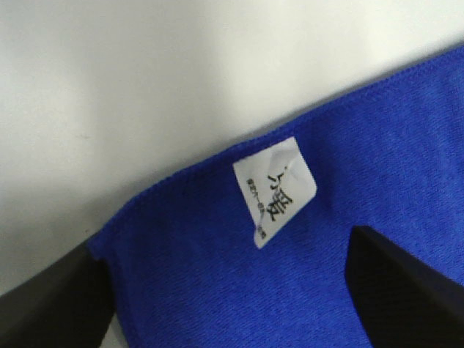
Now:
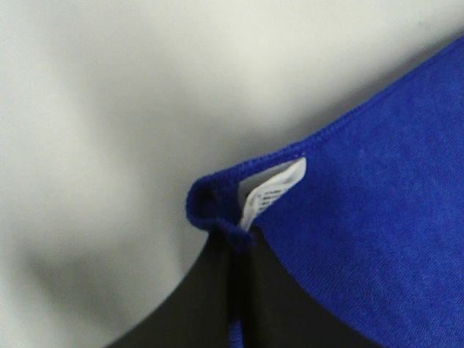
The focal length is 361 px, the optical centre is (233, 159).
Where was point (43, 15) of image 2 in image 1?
out of view
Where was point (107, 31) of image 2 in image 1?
out of view
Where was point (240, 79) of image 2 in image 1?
out of view
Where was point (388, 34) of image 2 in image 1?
out of view
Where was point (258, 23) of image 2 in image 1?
out of view
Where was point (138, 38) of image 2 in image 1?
out of view
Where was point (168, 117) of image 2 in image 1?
out of view
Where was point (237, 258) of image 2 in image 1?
on the gripper
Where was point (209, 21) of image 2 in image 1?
out of view
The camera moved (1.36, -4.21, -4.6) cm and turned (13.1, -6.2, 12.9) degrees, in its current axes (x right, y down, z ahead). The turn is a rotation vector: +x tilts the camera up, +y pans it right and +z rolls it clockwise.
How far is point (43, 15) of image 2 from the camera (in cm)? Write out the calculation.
Same point in image 1: out of view, so can't triangulate
Estimated depth ≈ 16.8 cm
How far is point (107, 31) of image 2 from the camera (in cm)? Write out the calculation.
Same point in image 1: out of view, so can't triangulate
Estimated depth ≈ 17.2 cm
